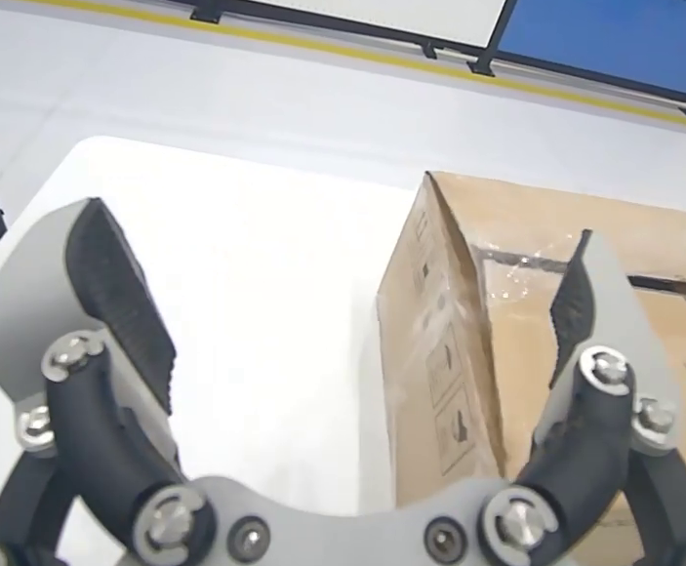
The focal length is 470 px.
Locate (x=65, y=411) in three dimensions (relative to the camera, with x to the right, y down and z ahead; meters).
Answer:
(-0.041, 0.019, 0.071)

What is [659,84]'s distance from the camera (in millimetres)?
2532

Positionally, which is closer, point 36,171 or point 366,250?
point 366,250

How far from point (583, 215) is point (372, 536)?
1.116 ft

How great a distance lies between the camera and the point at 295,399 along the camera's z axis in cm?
40.1

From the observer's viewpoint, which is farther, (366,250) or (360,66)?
(360,66)

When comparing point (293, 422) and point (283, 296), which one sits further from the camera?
point (283, 296)

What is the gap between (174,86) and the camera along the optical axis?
68.38 inches

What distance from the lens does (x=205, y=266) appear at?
465 millimetres

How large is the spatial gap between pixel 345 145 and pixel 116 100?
857 millimetres

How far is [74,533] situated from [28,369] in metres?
0.303

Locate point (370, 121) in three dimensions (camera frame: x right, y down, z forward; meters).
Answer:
(0.116, -0.669, 1.874)

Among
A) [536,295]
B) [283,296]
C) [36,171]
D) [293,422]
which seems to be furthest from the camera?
[36,171]

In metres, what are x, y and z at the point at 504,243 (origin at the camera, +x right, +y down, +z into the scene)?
(0.105, -0.025, 0.302)

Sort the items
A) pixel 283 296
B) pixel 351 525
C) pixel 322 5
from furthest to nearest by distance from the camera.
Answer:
pixel 322 5 → pixel 283 296 → pixel 351 525

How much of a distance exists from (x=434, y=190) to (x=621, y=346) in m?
0.257

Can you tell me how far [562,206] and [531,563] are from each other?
336 mm

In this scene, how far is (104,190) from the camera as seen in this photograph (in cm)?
49.9

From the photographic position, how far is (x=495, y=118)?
212.4 centimetres

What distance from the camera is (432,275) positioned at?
0.319 meters

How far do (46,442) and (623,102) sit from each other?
3.186 meters

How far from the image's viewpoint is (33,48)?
66.62 inches

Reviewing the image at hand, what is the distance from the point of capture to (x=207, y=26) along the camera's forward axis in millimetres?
2101
